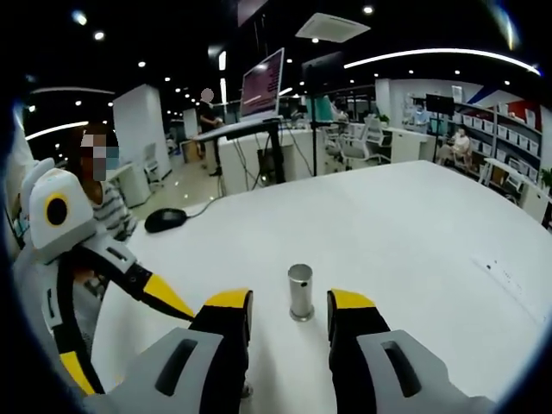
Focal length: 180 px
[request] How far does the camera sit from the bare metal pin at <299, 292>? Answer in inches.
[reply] 5.3 in
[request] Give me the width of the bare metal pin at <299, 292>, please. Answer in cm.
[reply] 1.7 cm
